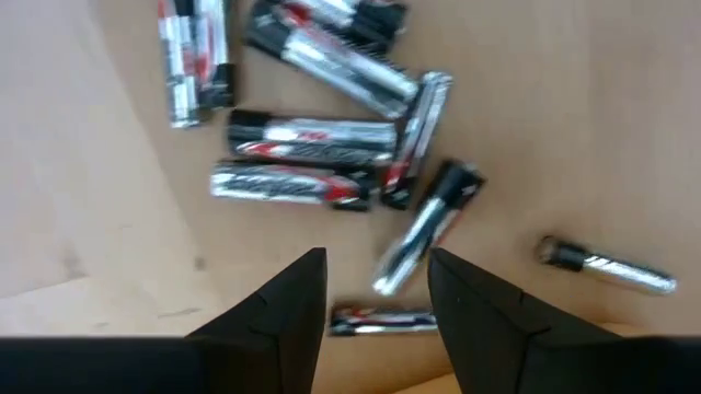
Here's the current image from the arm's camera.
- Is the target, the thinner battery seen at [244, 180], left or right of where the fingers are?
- left
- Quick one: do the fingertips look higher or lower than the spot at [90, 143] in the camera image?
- lower
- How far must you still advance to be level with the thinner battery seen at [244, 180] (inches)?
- 0.3in
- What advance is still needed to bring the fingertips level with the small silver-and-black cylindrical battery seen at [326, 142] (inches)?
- 0.3in
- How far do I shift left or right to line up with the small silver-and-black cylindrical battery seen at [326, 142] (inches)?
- 0.7in left
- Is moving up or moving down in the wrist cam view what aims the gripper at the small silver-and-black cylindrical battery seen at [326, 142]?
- up
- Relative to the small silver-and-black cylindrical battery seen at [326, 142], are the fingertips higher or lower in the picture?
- lower
